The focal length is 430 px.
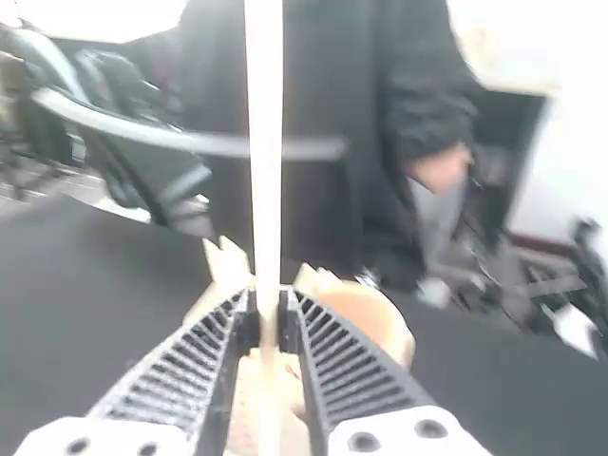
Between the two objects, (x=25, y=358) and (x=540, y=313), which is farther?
(x=540, y=313)

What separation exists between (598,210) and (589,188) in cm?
8.3

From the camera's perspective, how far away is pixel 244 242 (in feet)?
2.155

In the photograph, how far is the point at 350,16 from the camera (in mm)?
483

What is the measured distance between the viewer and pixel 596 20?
1.190 m

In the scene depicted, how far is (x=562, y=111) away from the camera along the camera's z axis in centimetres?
136.9

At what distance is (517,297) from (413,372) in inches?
42.82

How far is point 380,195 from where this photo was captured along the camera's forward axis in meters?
0.630

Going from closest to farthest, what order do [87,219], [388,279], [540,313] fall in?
[87,219]
[388,279]
[540,313]

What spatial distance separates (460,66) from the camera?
507 mm

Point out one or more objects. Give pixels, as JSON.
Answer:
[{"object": "held chopstick", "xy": [263, 143]}]

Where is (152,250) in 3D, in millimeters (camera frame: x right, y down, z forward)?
(-197, 39, 584)

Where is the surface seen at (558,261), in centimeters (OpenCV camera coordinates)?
(88.7, 13.8, 148.1)

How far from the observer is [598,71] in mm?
1254

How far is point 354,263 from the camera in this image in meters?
0.666

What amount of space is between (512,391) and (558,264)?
49.59 inches

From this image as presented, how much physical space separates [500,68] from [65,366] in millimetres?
1401

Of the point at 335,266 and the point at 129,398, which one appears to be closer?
the point at 129,398
